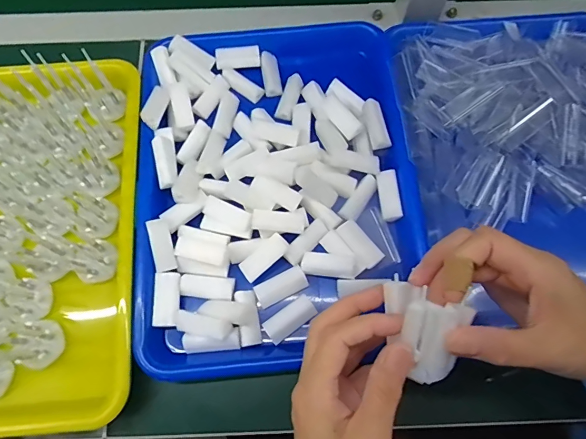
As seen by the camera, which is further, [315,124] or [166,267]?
[315,124]

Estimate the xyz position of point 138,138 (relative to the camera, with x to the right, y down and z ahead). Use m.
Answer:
(-0.145, -0.076, 0.391)

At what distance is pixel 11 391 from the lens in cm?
34.1

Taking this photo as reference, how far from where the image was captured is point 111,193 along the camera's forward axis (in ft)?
1.270

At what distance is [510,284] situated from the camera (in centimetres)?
26.2

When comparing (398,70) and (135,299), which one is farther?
(398,70)

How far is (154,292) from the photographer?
0.355 meters

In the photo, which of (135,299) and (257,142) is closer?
(135,299)

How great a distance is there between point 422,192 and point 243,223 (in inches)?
6.42

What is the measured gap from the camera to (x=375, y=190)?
0.384 meters

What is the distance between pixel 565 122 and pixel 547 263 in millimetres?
189

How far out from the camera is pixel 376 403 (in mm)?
247

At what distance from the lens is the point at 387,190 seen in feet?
1.245

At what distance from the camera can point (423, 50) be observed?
1.351 feet

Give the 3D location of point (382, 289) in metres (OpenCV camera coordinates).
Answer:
(0.061, 0.048, 0.286)

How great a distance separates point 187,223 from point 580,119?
1.208 feet

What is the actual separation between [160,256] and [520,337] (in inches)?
10.94

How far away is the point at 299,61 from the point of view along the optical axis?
1.465 feet

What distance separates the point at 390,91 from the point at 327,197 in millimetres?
119

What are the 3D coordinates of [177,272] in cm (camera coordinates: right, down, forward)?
(-10.1, 4.7, 36.7)

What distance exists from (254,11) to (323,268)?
292 millimetres
